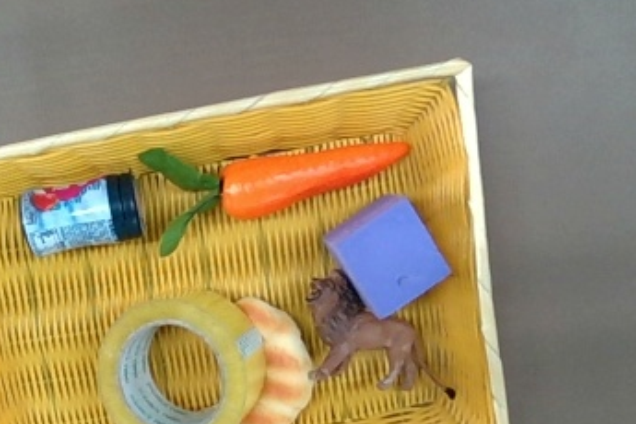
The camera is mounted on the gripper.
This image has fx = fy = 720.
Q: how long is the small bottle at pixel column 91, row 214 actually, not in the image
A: Approx. 0.077 m
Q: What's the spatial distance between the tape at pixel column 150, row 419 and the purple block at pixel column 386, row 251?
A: Approx. 0.203 m
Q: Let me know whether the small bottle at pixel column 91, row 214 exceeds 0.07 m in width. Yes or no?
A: No
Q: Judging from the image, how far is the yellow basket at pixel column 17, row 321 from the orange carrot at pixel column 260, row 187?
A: Approx. 0.214 m
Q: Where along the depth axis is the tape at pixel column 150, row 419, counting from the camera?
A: Approx. 0.507 m
